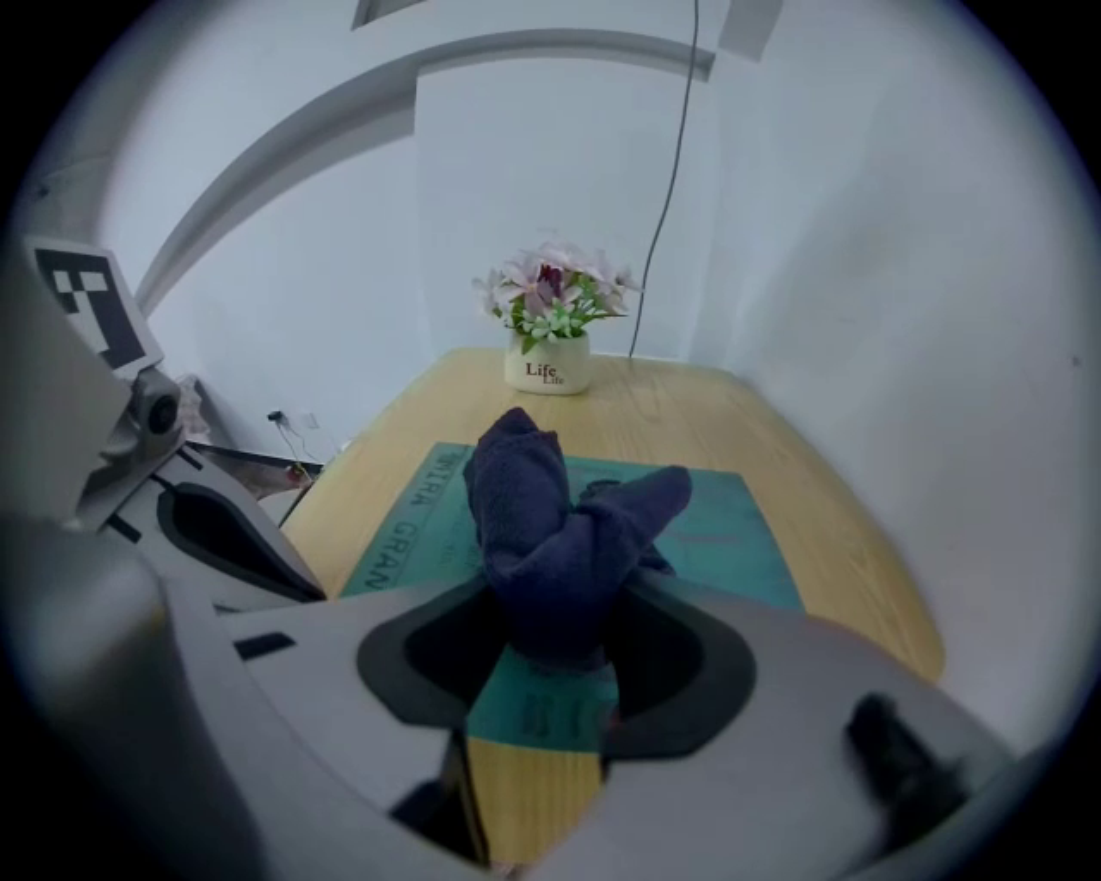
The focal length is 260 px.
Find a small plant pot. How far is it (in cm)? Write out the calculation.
Pixel: (553, 369)
Edge pixels: (504, 364), (590, 364)
Size in pixels = 590 - 504 = 86 px
Physical size: about 11.8 cm
Depth = focal length * physical size / size in pixels = 260 * 11.8 / 86 = 35.7 cm
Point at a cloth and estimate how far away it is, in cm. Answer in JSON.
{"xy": [556, 561], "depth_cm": 8.2}
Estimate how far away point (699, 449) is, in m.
0.273
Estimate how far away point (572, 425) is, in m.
0.298
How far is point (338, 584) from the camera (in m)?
0.132
